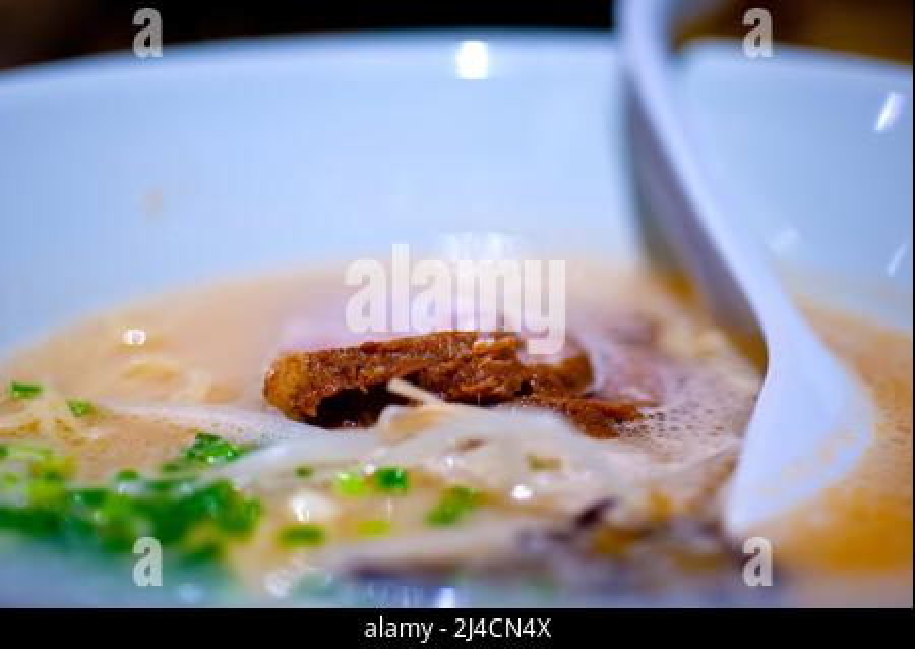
Euclidean the piece of meat at x=440, y=377–the point at x=96, y=206: 10.7 cm
Euclidean the point at x=533, y=556–the point at x=204, y=515: 4.9 cm
viewer distance to the point at x=204, y=515: 21.9 cm
the piece of meat at x=440, y=377 depth: 25.5 cm
the point at x=96, y=206 range from camera: 32.3 cm
depth reading for the point at x=533, y=556: 21.6 cm
the point at x=674, y=139 depth value: 34.1 cm
